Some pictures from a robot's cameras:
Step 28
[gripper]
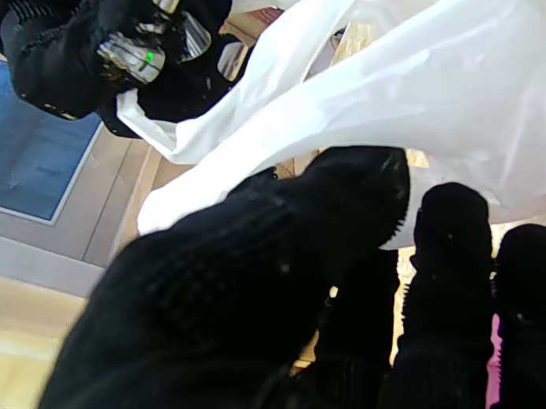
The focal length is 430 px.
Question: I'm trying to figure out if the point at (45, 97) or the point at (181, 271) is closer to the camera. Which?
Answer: point at (181, 271)

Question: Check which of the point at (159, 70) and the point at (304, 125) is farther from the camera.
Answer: point at (159, 70)

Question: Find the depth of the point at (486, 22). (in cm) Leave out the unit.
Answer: 10.6

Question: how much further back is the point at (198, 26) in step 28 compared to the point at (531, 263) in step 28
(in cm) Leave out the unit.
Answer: 4.1

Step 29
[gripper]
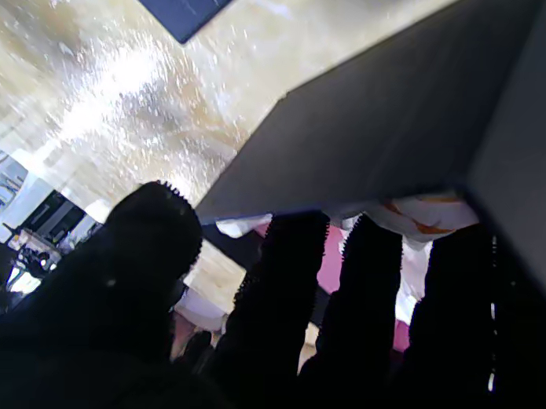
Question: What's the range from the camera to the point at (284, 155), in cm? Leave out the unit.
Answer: 14.0

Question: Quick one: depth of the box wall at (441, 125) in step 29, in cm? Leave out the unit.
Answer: 8.3

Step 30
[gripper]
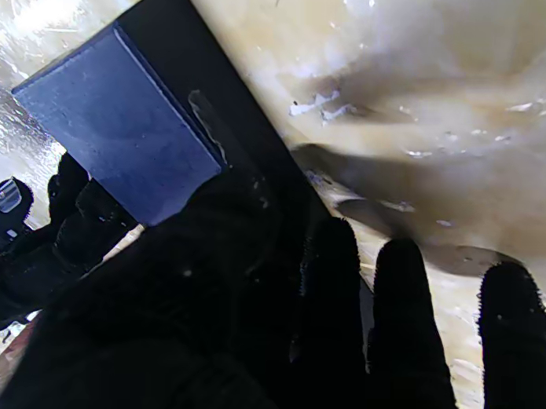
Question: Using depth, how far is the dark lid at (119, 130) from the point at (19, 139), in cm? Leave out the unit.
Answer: 26.9

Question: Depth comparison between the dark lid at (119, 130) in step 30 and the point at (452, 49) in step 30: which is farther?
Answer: dark lid at (119, 130) in step 30

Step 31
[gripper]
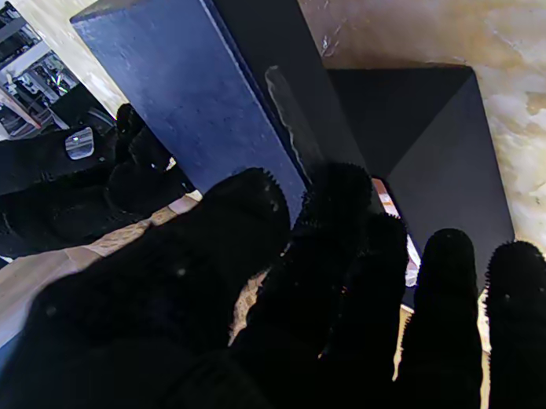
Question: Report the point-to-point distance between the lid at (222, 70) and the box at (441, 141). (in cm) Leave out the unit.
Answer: 10.5

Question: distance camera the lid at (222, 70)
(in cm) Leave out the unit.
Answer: 13.0

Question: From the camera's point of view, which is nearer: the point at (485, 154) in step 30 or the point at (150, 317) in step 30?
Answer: point at (150, 317) in step 30

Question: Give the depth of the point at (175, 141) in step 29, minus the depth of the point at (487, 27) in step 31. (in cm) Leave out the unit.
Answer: 14.1

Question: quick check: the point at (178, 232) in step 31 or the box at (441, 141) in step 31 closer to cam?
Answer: point at (178, 232) in step 31

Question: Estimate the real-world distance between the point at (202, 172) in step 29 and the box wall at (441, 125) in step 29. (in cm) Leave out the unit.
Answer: 26.7

